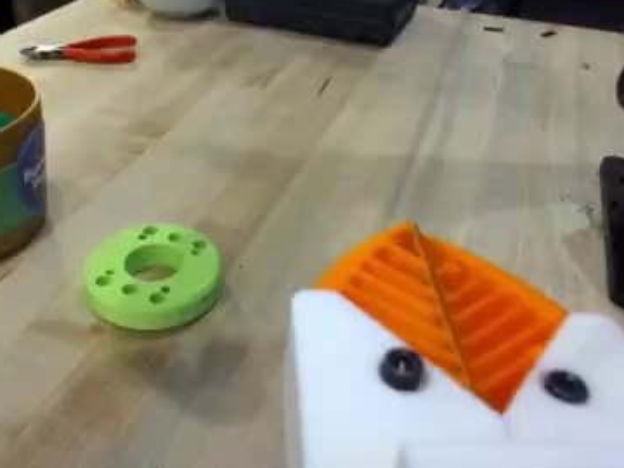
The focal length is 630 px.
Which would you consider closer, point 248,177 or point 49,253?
point 49,253

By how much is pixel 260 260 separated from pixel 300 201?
3.24 inches

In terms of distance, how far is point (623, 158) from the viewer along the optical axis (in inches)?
22.69

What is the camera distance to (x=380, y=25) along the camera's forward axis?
77.5 centimetres

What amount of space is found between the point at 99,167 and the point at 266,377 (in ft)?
0.88

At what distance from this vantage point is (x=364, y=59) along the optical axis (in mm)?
759

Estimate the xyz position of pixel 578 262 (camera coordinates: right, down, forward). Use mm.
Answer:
(190, 20, 470)

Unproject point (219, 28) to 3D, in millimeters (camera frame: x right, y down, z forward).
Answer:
(-124, -274, 826)

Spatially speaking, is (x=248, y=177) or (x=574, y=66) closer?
(x=248, y=177)

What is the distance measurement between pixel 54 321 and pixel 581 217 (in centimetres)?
40.2

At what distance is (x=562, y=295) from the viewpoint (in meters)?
0.44

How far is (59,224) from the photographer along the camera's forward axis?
0.46 meters

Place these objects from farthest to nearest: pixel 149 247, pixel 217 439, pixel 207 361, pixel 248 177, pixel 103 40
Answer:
pixel 103 40 → pixel 248 177 → pixel 149 247 → pixel 207 361 → pixel 217 439

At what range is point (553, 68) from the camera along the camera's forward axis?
769mm

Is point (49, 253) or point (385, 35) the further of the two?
point (385, 35)

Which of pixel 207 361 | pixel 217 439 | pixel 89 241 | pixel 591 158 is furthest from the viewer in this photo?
pixel 591 158

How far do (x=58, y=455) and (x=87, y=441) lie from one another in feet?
0.05

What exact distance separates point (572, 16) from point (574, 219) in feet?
4.46

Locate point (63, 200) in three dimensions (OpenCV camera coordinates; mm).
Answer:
(-198, -27, 487)

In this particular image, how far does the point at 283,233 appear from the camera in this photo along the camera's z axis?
47.2cm

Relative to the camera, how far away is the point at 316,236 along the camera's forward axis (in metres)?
0.47

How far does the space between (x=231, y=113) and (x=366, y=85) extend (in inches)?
6.46

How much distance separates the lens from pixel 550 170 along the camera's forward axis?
1.878 feet
